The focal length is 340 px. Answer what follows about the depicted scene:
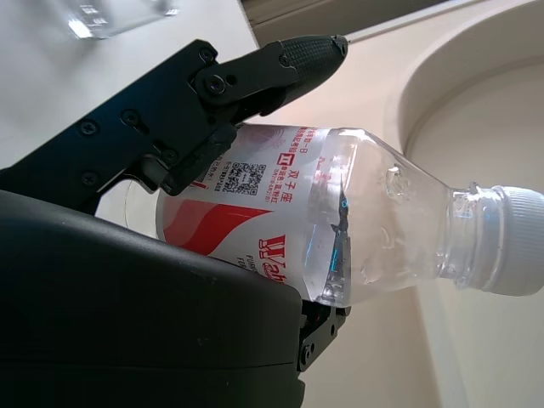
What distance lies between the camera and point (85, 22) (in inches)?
11.63

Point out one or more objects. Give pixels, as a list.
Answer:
- labelled bottle (340,221)
